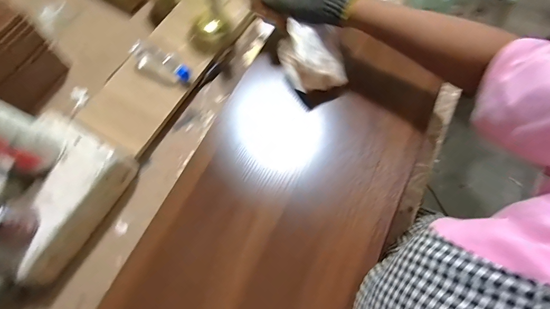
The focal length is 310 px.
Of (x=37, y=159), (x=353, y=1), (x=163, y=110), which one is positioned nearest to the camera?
(x=353, y=1)

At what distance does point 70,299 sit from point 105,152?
28.3cm

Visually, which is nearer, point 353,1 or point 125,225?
point 353,1

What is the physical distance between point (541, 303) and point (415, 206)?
0.45 metres

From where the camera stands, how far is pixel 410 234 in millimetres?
549

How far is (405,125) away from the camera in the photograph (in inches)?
19.05

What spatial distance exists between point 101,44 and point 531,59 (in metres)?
0.82

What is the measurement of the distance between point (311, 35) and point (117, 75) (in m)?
0.50

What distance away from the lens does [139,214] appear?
2.088 ft

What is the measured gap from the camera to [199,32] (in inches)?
29.78

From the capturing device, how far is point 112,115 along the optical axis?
0.70 m

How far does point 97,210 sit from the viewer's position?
22.59 inches

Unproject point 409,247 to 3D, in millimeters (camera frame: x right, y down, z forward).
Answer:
(134, 92, 305)

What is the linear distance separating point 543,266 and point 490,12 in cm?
71.3

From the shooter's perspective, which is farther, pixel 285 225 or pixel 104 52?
pixel 104 52

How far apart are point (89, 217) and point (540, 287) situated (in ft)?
2.06

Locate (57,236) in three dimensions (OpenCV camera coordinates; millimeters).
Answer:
(-371, 140, 524)

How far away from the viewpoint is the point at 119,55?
0.74 m

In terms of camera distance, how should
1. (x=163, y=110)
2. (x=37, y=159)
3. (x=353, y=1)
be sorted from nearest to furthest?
(x=353, y=1)
(x=37, y=159)
(x=163, y=110)

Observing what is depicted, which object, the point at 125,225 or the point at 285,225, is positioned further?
the point at 125,225

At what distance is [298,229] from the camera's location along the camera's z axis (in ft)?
1.83

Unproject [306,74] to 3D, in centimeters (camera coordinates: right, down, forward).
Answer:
(5.1, -13.0, 49.9)

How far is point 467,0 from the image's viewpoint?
68.6 centimetres
